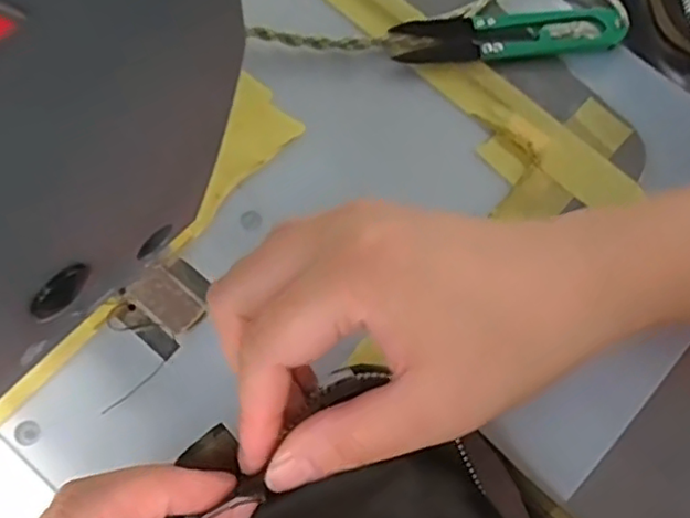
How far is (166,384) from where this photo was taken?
0.893ft

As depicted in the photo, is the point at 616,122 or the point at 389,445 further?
the point at 616,122

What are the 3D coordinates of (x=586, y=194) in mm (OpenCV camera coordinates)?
(104, -27, 306)

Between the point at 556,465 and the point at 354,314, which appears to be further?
the point at 556,465

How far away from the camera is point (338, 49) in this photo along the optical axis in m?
0.326

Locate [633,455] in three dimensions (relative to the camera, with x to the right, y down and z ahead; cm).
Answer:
(16.8, 11.5, 40.4)

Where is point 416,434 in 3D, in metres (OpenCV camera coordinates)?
(0.020, 0.049, 0.195)

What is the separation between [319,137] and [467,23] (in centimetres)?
8.8

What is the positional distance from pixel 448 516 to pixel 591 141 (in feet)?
0.579

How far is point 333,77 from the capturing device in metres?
0.323

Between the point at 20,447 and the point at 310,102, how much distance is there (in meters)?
0.181

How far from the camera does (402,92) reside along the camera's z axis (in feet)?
1.057

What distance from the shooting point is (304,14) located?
0.337m

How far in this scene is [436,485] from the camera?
0.776ft

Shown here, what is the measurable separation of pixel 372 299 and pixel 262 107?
0.496ft

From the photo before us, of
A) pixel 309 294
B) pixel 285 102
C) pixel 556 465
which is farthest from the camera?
pixel 285 102

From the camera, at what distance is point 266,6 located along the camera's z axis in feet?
1.117

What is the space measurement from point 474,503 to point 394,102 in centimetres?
17.4

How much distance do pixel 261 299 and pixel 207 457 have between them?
51mm

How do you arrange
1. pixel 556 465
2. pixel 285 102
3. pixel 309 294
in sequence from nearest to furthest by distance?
pixel 309 294
pixel 556 465
pixel 285 102

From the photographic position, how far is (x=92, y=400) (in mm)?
267

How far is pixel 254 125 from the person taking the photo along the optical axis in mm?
311
